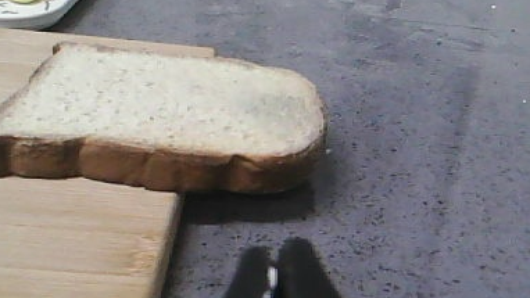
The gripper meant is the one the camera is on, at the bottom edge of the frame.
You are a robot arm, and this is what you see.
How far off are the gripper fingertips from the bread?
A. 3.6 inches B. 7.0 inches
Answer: B
